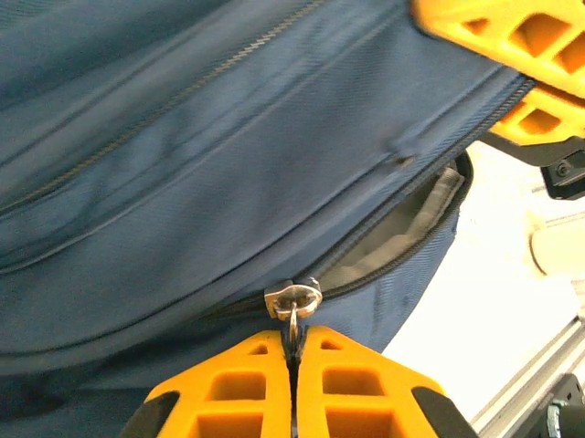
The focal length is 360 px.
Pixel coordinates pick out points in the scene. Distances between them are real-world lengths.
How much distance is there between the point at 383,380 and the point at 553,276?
640 mm

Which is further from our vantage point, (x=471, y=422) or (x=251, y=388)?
(x=471, y=422)

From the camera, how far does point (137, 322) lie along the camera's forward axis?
0.315 ft

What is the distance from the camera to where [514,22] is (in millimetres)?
80

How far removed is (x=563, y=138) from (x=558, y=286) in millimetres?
589

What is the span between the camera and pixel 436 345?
35.1 cm

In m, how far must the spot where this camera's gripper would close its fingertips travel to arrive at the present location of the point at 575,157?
0.110

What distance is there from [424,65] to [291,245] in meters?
0.055

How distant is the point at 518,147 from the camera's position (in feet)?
0.383

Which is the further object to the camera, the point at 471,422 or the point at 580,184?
the point at 471,422

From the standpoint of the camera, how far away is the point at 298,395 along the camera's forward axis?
0.062 meters

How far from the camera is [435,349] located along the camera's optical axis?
0.349m

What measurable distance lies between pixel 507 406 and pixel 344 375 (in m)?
0.427

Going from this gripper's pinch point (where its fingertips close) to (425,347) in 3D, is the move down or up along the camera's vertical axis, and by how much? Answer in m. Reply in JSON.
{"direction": "down", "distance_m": 0.092}

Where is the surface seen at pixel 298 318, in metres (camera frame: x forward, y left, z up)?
(0.087, -0.002, -0.025)

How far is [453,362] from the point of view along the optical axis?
0.357 meters

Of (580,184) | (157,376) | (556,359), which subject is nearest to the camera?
(157,376)

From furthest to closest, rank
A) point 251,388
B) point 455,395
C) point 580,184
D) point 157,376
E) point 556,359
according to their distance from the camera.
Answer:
1. point 556,359
2. point 455,395
3. point 580,184
4. point 157,376
5. point 251,388

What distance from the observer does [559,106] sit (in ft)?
0.313

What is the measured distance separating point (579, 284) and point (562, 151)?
2.207ft

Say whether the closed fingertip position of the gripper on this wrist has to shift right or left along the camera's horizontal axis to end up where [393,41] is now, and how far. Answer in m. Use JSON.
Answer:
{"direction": "right", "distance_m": 0.024}

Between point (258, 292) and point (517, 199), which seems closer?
point (258, 292)

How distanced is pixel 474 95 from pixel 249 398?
88 millimetres

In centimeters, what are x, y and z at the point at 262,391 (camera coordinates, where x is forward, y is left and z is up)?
(7.1, 0.5, -3.5)

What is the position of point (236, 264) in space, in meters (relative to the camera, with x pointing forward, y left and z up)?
(0.089, 0.013, -0.012)

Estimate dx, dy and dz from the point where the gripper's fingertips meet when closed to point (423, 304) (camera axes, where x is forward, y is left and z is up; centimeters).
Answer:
(26.6, -13.6, -5.5)

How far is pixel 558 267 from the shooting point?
526 millimetres
